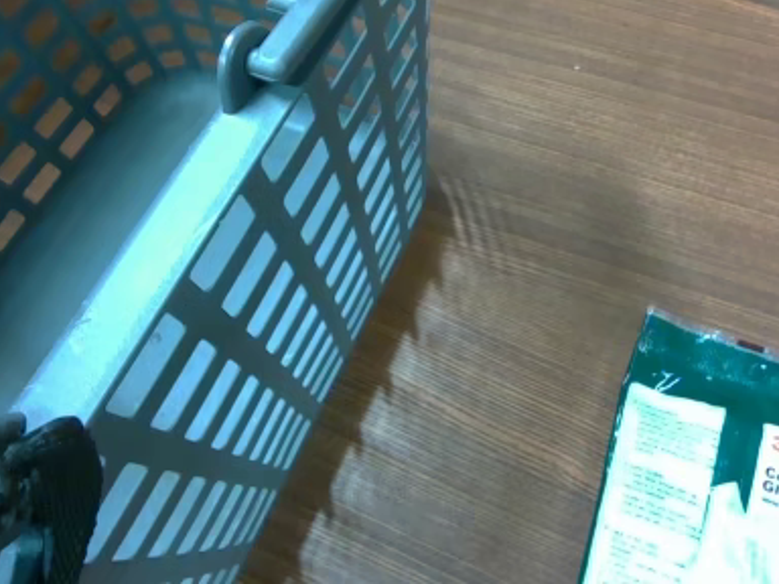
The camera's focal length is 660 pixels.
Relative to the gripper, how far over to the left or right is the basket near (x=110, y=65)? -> Left: 9.0 inches.
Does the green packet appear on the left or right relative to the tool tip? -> Right.
